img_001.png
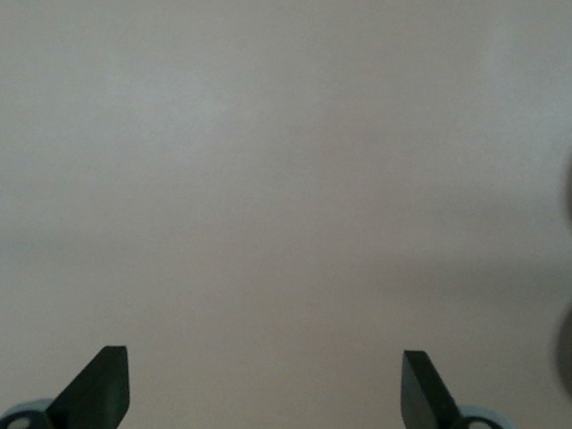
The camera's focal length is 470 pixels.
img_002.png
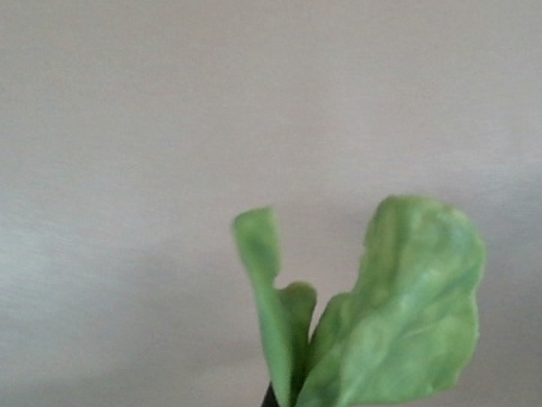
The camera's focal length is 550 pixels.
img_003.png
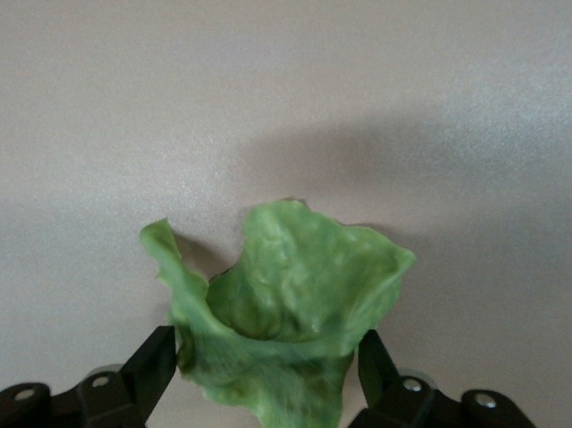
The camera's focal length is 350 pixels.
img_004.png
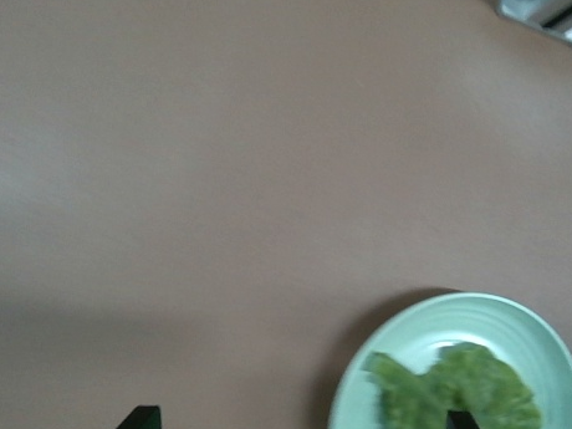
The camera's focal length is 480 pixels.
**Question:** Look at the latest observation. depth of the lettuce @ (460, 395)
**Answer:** 32.6 cm

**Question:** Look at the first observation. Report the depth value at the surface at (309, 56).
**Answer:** 54.8 cm

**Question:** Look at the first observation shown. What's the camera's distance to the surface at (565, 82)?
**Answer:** 52.8 cm

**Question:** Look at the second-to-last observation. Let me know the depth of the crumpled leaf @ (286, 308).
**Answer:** 14.1 cm

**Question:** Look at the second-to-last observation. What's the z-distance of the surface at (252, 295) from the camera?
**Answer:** 14.7 cm

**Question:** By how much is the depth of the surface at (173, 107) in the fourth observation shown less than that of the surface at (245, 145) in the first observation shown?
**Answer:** 24.1 cm

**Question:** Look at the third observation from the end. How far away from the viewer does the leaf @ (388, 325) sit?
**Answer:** 12.2 cm

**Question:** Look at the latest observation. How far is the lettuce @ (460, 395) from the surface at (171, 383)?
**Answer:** 20.1 cm

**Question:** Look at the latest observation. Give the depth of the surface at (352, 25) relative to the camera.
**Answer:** 34.9 cm

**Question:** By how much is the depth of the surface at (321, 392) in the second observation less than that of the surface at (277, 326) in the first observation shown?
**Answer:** 47.5 cm

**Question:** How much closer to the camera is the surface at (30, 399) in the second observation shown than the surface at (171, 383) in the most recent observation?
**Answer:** 5.0 cm

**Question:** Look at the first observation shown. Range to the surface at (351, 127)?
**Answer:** 55.5 cm

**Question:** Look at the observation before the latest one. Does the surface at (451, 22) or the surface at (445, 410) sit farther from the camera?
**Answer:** the surface at (451, 22)

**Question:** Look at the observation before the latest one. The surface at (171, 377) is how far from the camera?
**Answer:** 14.8 cm

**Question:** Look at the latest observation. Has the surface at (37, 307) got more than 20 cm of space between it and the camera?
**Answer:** yep

